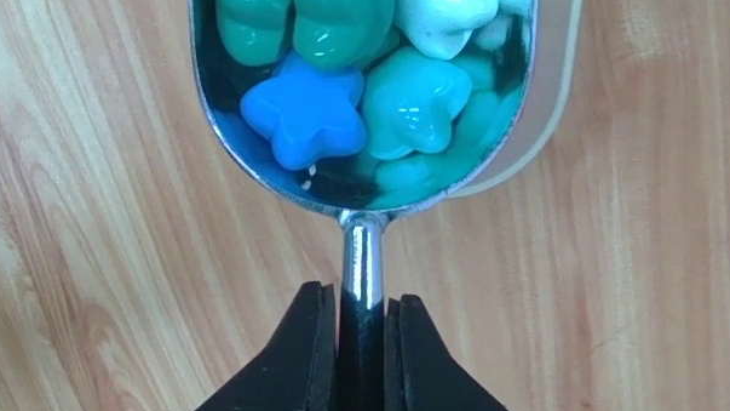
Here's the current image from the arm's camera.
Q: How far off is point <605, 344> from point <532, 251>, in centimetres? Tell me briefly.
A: The distance from point <532, 251> to point <605, 344> is 5.6 cm.
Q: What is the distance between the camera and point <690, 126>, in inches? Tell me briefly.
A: Point <690, 126> lies at roughly 11.7 in from the camera.
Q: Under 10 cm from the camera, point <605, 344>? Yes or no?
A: no
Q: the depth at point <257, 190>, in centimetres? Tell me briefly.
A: The distance from the camera to point <257, 190> is 28.3 cm.
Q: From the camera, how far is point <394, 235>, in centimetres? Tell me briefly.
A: From the lens, point <394, 235> is about 29.5 cm away.
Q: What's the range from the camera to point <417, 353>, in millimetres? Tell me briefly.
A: Point <417, 353> sits 106 mm from the camera.
